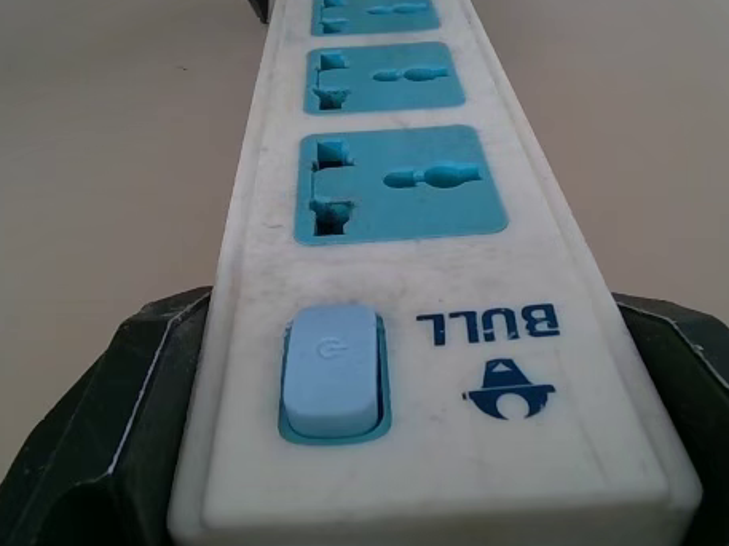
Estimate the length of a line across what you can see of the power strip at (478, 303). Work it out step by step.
Real size ≈ 5.6 cm
Edges: (222, 252), (627, 334)
Size in the image = sqrt((627 - 222)^2 + (334 - 252)^2) = 413 px
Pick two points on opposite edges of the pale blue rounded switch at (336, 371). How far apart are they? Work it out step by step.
Real size ≈ 1.1 cm
Edges: (284, 371), (380, 371)
Size in the image = 380 - 284 = 96 px
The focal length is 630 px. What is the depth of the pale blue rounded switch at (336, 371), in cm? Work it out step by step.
Depth = focal length * real size / size in the image = 630 * 1.1 / 96 = 7.2 cm
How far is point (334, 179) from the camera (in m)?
0.11
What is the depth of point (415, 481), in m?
0.06
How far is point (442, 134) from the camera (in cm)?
11.5
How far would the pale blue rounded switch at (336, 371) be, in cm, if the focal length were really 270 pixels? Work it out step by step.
Depth = focal length * real size / size in the image = 270 * 1.1 / 96 = 3.1 cm
